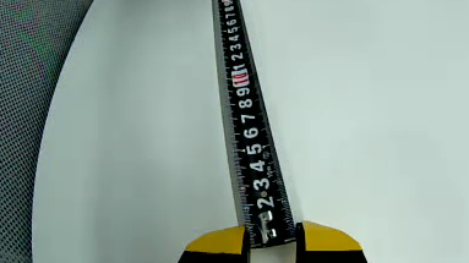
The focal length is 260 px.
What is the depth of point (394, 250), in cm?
11.5
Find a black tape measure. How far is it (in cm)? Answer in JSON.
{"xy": [255, 171], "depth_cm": 13.3}
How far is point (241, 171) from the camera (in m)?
0.135
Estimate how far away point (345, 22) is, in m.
0.209
